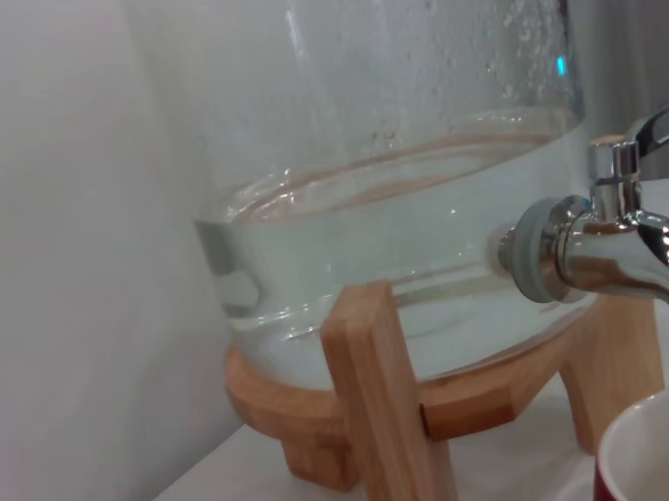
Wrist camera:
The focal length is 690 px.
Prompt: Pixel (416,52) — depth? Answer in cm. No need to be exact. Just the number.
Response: 21

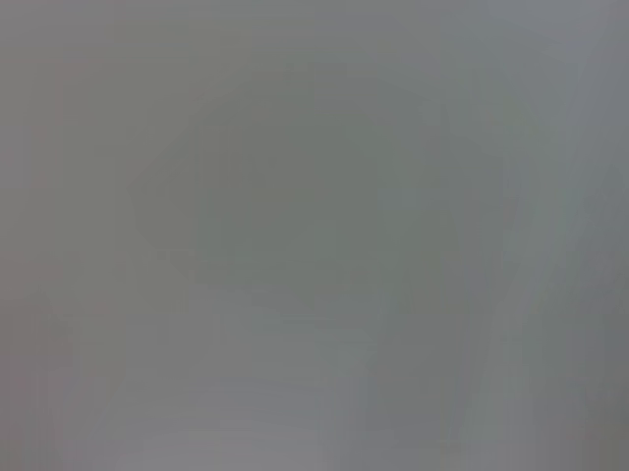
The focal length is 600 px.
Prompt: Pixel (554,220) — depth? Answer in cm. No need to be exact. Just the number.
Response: 42

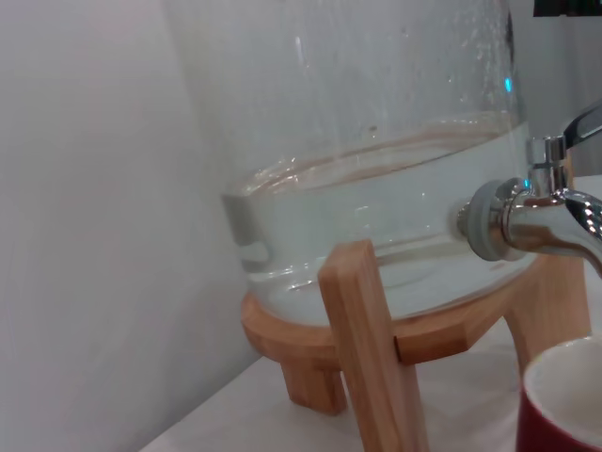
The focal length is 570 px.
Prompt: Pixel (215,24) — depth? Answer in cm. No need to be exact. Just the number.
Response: 26

